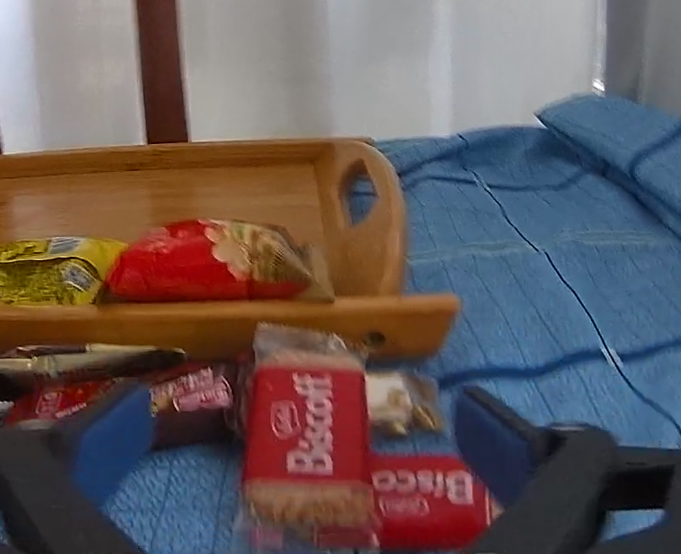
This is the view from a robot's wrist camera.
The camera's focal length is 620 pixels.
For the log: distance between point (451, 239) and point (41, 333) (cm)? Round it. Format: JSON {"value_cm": 21}
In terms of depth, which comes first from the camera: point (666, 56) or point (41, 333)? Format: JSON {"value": "point (41, 333)"}
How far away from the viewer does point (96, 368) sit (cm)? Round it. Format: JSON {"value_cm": 19}
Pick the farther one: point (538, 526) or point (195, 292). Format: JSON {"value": "point (195, 292)"}
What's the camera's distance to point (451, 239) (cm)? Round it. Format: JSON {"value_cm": 34}
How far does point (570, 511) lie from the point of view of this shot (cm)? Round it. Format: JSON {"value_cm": 7}
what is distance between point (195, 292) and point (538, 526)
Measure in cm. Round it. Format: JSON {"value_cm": 17}
